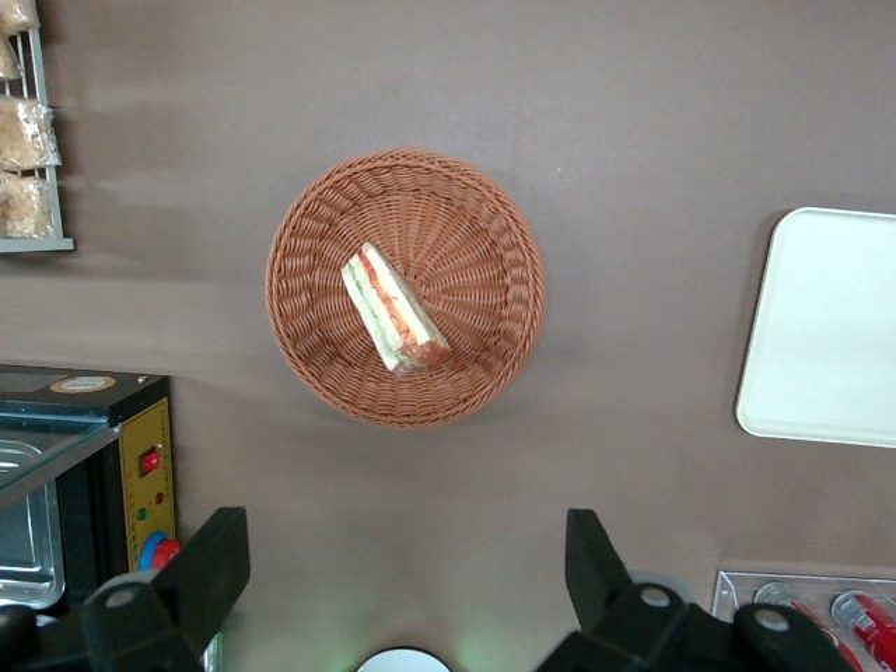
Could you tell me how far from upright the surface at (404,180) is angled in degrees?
around 35 deg
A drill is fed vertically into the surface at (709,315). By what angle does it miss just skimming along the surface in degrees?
around 90 deg
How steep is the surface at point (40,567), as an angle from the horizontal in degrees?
around 2 deg
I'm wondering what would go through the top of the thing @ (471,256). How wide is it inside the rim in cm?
around 27 centimetres
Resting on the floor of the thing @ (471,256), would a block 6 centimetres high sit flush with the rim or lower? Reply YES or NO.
NO
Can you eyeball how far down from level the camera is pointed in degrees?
around 78 deg
